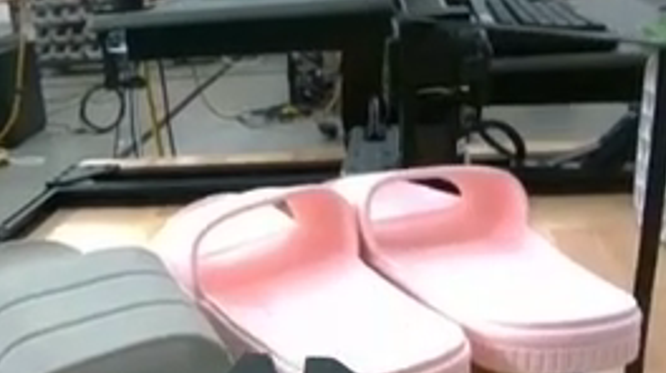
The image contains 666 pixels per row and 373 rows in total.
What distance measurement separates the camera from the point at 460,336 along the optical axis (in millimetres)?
347

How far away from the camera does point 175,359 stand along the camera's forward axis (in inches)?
11.68

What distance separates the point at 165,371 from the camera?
0.968 feet

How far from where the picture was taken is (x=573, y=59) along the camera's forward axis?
0.71m

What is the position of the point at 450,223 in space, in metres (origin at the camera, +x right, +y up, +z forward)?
(0.062, -0.021, 0.459)

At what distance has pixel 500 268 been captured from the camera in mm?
419

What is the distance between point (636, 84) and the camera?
72.5 cm

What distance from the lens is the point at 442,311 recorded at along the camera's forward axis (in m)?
0.38

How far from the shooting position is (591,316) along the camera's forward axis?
0.36 metres

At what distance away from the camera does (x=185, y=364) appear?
0.30m

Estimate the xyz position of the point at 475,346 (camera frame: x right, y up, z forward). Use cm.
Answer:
(6.0, -6.9, 35.8)
